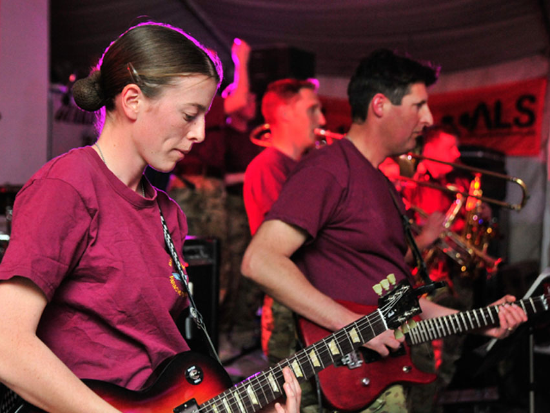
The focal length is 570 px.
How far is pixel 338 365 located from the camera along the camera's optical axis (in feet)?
7.89

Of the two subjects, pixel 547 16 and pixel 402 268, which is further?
pixel 547 16

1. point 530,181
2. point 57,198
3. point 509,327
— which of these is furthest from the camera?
point 530,181

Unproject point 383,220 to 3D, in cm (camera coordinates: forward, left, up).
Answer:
(268, -50, -6)

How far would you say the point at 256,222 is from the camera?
13.0ft

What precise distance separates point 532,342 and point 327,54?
16.9 ft

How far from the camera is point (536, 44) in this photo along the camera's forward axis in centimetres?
660

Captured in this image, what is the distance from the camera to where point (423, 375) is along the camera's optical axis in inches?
101

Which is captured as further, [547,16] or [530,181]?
[530,181]

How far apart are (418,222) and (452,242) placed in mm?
513

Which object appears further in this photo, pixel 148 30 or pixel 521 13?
pixel 521 13

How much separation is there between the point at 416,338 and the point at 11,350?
1835 millimetres

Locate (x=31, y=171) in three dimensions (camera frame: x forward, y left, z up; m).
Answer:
(6.74, 2.86, 0.41)

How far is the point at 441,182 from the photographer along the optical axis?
560cm

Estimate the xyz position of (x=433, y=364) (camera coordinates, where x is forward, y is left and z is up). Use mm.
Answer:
(4286, -1179, -1177)

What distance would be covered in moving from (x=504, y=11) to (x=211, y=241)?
4.23m

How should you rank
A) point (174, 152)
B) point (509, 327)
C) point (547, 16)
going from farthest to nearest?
point (547, 16) > point (509, 327) > point (174, 152)

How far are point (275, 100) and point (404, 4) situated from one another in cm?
251

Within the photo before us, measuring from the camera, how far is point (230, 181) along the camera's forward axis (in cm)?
551

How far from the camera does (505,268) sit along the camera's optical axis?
18.5ft

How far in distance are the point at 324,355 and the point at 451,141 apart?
4315 millimetres

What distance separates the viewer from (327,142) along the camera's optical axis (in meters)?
4.72

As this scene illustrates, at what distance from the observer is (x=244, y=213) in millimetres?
6134
